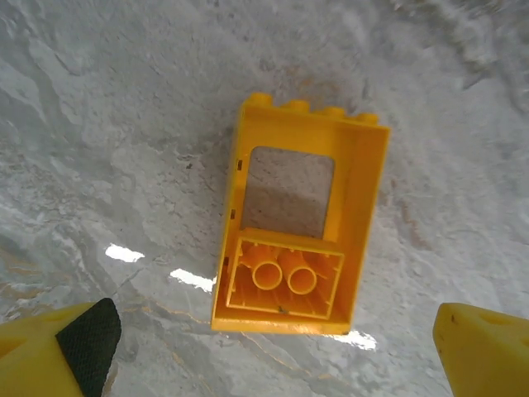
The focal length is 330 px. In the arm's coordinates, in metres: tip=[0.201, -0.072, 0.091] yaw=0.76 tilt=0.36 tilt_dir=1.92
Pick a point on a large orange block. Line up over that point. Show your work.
Large orange block: at (284, 285)
Spot straight below the gripper: (255, 266)
Offset right in the image ≈ 0.014 m
Offset up in the image ≈ -0.012 m
Image right, in the arm's axes = (cos(yaw), sin(yaw)) = (cos(0.76), sin(0.76)) = (0.725, 0.689)
Image up, in the arm's axes = (-sin(yaw), cos(yaw)) = (-0.689, 0.725)
Move = offset right * image right + offset up * image up = 0.014 * (0.725, 0.689) + (-0.012) * (-0.689, 0.725) = (0.018, 0.001) m
Goal = tip + move = (0.201, -0.072) + (0.018, 0.001) = (0.219, -0.071) m
Distance to move = sqrt(0.018^2 + 0.001^2) = 0.018 m
Lined up to begin with (within 0.02 m)? 0.018 < 0.02, so yes
